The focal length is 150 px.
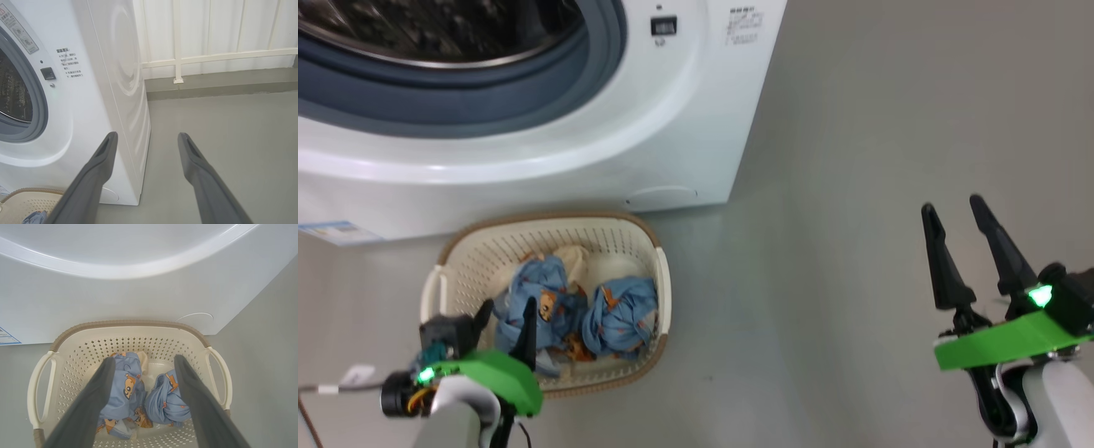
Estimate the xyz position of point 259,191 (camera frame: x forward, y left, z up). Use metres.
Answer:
(0.502, -0.378, -0.268)

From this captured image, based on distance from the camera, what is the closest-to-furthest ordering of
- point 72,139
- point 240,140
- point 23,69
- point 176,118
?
1. point 23,69
2. point 72,139
3. point 240,140
4. point 176,118

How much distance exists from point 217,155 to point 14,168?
2.462 ft

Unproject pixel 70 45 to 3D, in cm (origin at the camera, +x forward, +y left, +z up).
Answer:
(23.5, 12.0, 10.2)

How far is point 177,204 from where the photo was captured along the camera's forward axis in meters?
0.499

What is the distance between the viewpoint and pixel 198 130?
81.7 cm

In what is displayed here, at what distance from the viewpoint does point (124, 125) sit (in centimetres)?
38.7

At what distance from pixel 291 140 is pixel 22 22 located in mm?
979

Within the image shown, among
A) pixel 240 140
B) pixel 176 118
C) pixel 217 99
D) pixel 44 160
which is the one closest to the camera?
pixel 44 160

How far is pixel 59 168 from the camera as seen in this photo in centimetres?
40.5

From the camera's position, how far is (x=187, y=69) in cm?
129.0

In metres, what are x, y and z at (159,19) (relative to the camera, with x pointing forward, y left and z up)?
(1.052, -0.066, 0.606)

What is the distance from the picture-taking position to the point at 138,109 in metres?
0.567

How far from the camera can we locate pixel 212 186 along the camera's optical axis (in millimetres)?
66

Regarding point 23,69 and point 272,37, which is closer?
point 23,69

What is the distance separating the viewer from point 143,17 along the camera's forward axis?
1050mm

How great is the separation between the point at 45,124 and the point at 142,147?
1.135 ft

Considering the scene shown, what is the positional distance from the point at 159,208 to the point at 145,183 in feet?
0.355

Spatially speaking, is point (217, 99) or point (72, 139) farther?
point (217, 99)

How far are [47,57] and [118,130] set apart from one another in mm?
193

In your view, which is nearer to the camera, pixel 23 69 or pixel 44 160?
pixel 23 69

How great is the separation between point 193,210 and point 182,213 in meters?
0.037

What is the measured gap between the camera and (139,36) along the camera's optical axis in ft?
3.632
